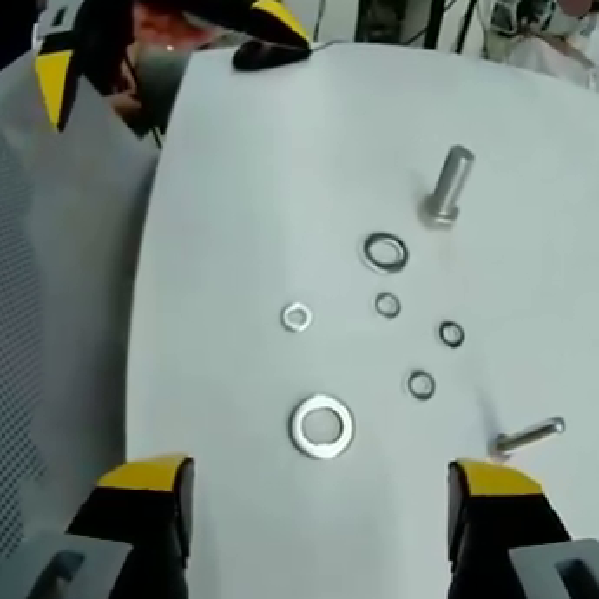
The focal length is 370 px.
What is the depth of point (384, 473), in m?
0.18
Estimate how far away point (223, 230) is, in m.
0.27
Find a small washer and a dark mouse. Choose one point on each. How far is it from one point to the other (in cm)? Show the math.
Small washer: pixel (316, 403), depth ≈ 20.2 cm
Dark mouse: pixel (254, 56), depth ≈ 39.4 cm
Offset in the image plane ≈ 38.1 cm
Depth offset = 39.4 - 20.2 = 19.2 cm
Total distance = sqrt(offset in the image plane^2 + depth offset^2) = sqrt(38.1^2 + 19.2^2) = 42.7 cm
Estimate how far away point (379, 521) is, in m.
0.17
